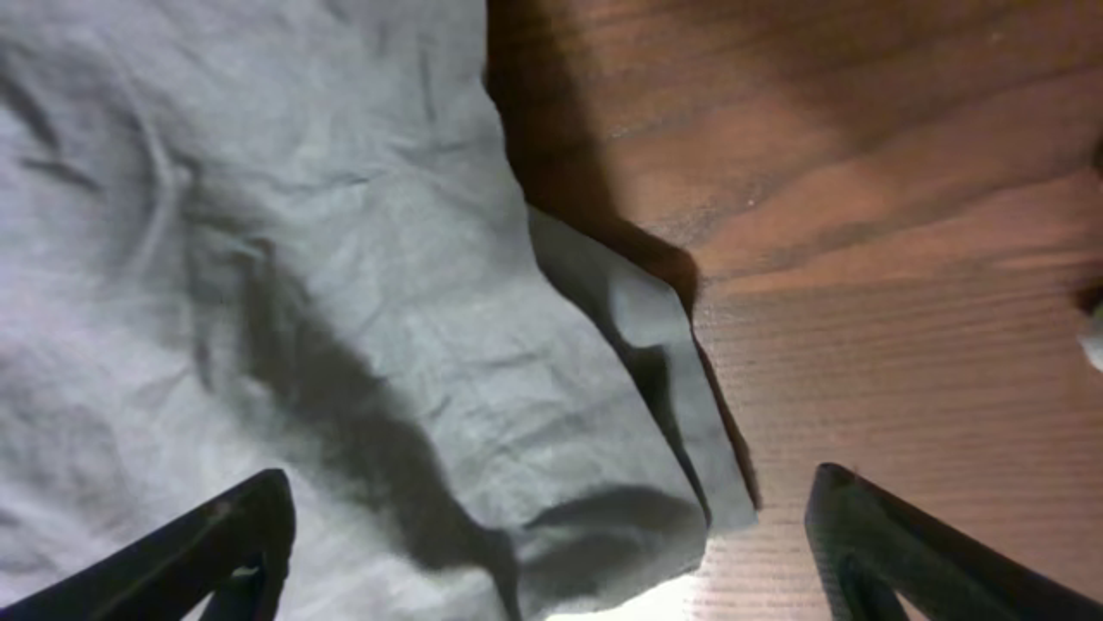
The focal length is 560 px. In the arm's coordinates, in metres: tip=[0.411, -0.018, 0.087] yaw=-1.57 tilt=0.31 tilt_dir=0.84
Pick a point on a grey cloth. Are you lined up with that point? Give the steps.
Grey cloth: pixel (288, 307)
Where the gripper would land: (616, 351)
Gap right in the picture ≈ -0.126 m
Gap up in the picture ≈ 0.007 m
Picture right, in the arm's axes = (cos(yaw), sin(yaw)) = (cos(-1.57), sin(-1.57)) = (0.001, -1.000)
Picture up, in the arm's axes = (-sin(yaw), cos(yaw)) = (1.000, 0.001)
Move = gap right · picture right + gap up · picture up = -0.126 · (0.001, -1.000) + 0.007 · (1.000, 0.001) = (0.007, 0.126) m
Target = tip + move = (0.411, -0.018) + (0.007, 0.126) = (0.418, 0.108) m
Distance to move = √(0.007² + 0.126²) = 0.126 m
Lined up (within 0.02 m)? 0.126 ≥ 0.02, so no
